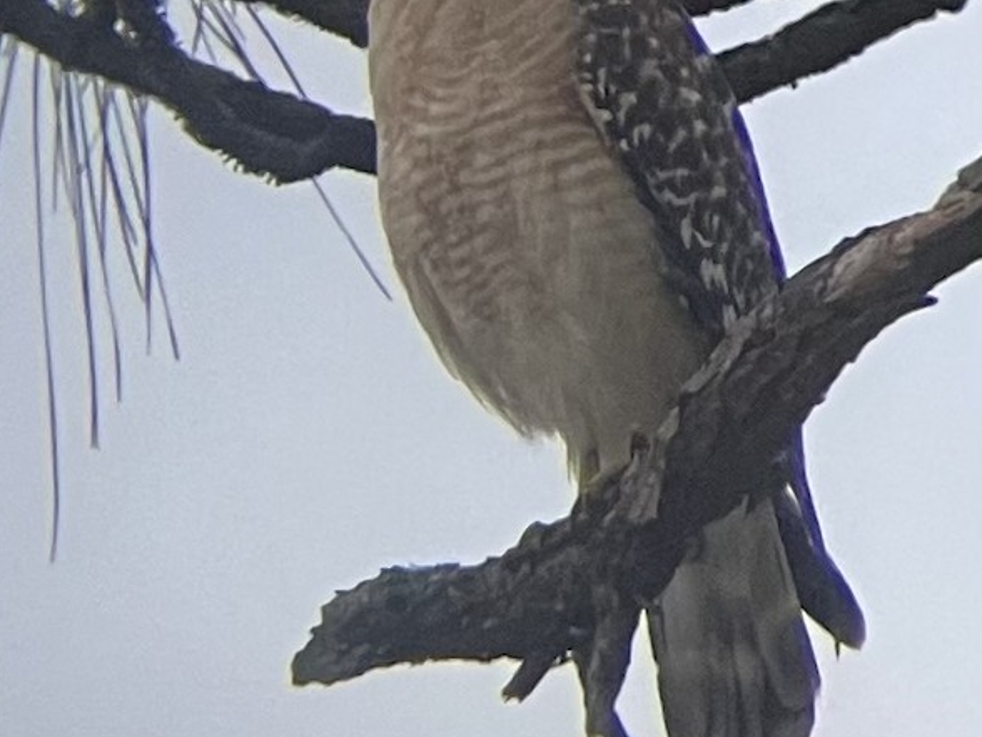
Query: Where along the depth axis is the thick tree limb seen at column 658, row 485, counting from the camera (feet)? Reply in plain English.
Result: The depth of the thick tree limb seen at column 658, row 485 is 5.3ft.
